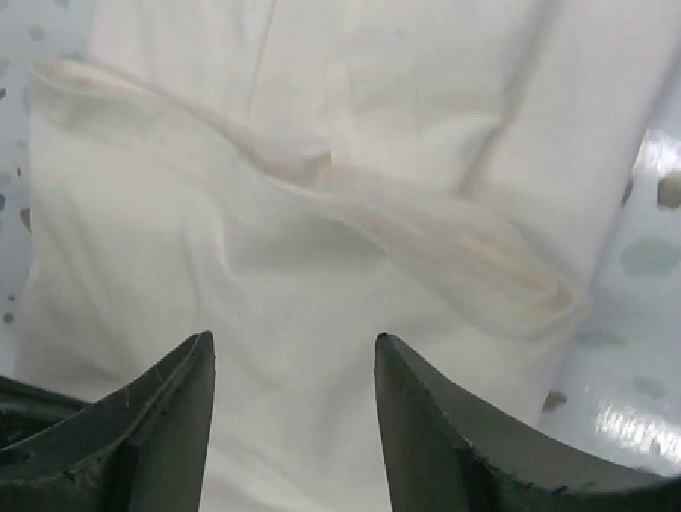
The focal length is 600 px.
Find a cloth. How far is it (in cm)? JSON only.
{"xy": [301, 208], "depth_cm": 22.6}
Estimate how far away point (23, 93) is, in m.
0.321
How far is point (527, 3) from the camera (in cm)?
20.9
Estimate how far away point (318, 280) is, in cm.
24.6
